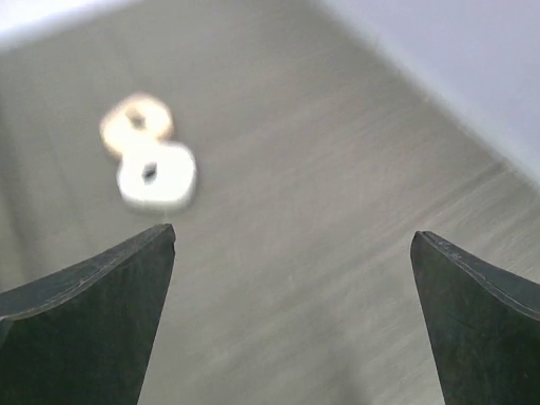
**Question:** How far is the surface at (422, 68) from where the picture was taken?
**Answer:** roughly 35.4 centimeters

**Question:** How far is the surface at (157, 282) from where the picture was taken?
**Answer:** roughly 13.8 centimeters

**Question:** How far is the surface at (212, 211) from where the picture was taken?
**Answer:** roughly 29.9 centimeters

**Question:** How far is the surface at (297, 393) from where the picture was taken?
**Answer:** roughly 22.6 centimeters

**Question:** How far is the surface at (34, 122) from where the picture was taken?
**Answer:** roughly 37.2 centimeters

**Question:** How far is the surface at (484, 224) from where the picture was taken?
**Answer:** roughly 26.8 centimeters

